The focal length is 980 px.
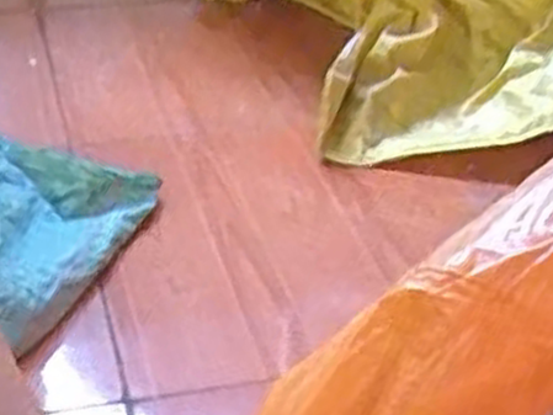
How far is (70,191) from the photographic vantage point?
1.384 metres

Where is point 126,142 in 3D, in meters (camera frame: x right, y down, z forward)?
(-0.236, -0.102, 1.531)

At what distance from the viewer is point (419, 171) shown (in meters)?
1.540

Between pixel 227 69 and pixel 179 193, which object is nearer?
pixel 179 193

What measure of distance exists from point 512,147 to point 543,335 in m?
1.010

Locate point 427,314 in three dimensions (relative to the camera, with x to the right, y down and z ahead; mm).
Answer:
(83, 60, 553)

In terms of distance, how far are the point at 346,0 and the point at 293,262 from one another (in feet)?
2.175

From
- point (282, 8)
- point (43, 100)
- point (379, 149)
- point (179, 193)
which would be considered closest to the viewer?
point (179, 193)

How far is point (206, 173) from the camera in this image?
151.2 cm

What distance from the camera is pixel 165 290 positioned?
1297 mm

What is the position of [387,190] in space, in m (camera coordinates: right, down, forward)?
(0.170, -0.026, 1.542)

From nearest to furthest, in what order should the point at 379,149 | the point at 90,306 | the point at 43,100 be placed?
the point at 90,306
the point at 379,149
the point at 43,100

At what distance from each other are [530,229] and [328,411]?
15.4 centimetres

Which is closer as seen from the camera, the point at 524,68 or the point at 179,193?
the point at 179,193

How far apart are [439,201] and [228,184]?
1.055ft

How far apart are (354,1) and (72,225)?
28.90 inches

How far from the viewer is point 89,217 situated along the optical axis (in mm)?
1350

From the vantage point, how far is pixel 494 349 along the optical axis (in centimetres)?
53.9

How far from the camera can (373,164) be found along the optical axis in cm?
156.0

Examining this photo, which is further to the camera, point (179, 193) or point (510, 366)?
point (179, 193)

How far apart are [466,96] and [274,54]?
394 mm

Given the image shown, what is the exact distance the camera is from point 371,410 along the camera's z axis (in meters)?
0.545

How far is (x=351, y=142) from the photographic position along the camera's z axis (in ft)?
5.322
